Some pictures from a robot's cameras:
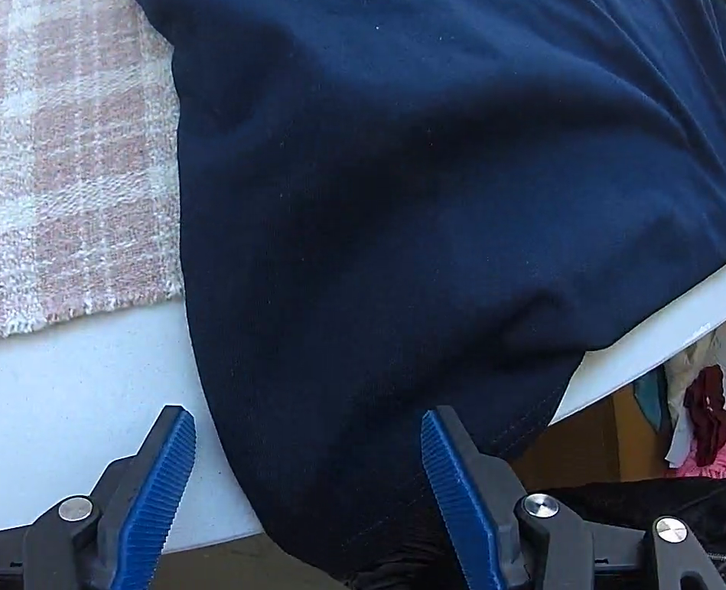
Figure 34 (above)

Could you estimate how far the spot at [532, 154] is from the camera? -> 0.165 metres.
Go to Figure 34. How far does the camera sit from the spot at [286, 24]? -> 0.132 metres.
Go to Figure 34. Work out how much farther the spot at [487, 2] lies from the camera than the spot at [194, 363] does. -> 0.035 metres.
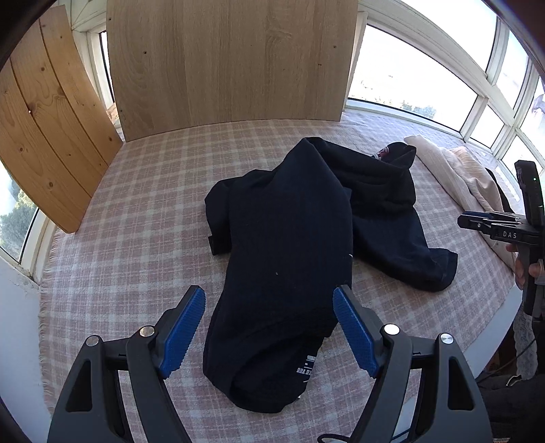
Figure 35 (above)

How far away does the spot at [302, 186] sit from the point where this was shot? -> 0.211 metres.
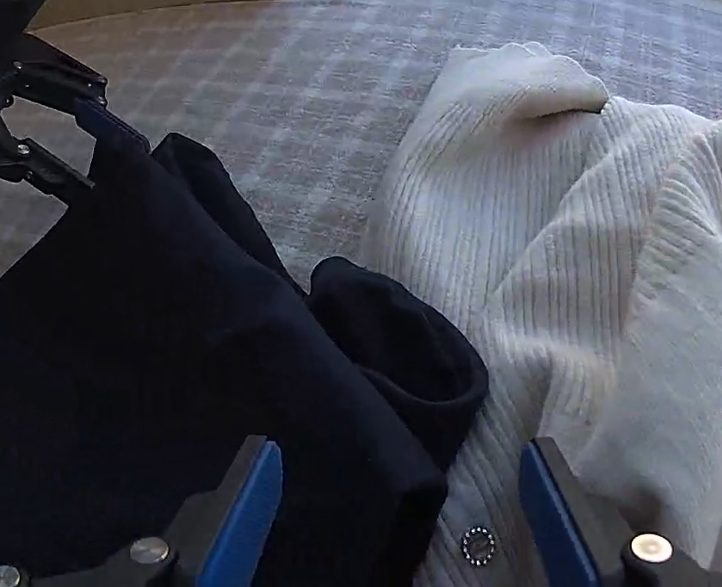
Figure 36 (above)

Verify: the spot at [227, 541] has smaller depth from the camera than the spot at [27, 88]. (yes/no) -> Yes.
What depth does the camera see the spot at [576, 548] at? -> 0.075 metres.
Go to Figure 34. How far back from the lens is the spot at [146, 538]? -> 0.075 metres.
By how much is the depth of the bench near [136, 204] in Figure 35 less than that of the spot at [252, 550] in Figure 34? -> 0.648 metres.
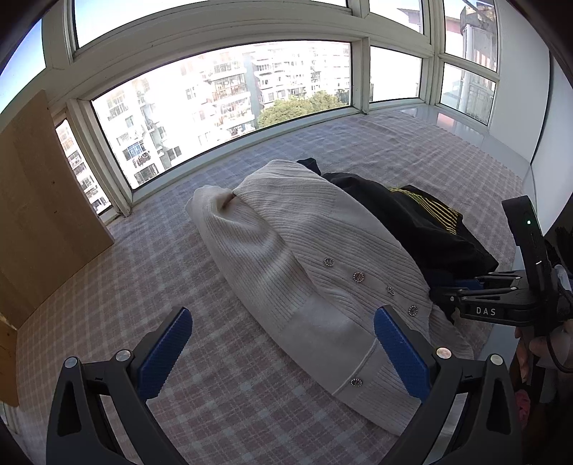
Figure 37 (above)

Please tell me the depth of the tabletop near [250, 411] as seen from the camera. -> 0.189 metres.
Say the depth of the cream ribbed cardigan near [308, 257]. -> 0.224 metres.
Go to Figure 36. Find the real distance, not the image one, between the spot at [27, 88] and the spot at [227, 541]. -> 0.264 metres.
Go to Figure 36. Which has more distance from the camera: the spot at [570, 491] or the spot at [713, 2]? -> The spot at [713, 2].
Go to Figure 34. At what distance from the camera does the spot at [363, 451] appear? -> 0.134 metres.
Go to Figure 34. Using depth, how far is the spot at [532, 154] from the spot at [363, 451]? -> 0.122 metres.
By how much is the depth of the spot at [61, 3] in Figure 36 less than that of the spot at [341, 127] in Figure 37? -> 0.149 metres.
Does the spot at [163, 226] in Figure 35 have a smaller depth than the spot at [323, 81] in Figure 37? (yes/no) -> Yes.
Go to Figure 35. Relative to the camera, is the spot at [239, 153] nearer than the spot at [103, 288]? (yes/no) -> No.
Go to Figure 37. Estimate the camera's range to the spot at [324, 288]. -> 0.208 metres.
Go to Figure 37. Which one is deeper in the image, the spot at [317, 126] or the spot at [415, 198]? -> The spot at [317, 126].
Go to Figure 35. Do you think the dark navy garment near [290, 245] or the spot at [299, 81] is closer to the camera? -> The dark navy garment near [290, 245].
